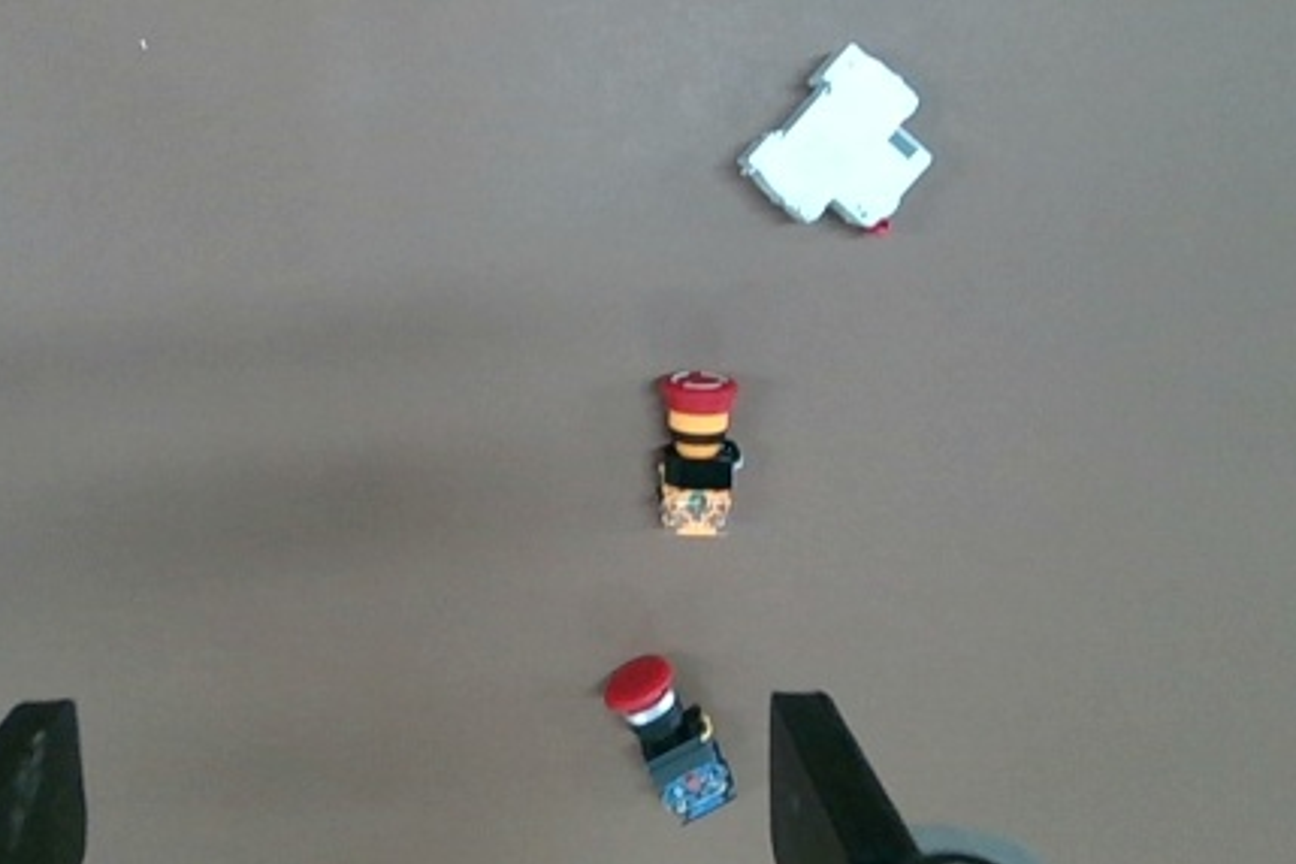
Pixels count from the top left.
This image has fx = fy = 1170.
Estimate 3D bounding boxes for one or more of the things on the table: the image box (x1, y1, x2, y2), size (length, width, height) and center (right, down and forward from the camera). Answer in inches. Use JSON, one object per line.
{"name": "toy figurine with red hat", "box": [659, 372, 743, 538], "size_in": [3.1, 1.5, 1.2], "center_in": [1.0, 0.3, 23.6]}

